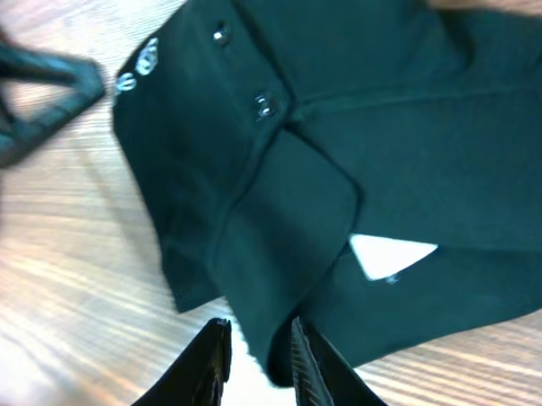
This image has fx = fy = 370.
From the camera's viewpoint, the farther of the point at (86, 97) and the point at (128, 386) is the point at (128, 386).
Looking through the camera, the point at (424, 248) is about 6.3 in away.
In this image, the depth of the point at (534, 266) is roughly 5.8 in.
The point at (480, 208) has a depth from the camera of 5.7 in.
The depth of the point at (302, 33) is 6.4 in.
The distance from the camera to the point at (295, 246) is 6.9 in.
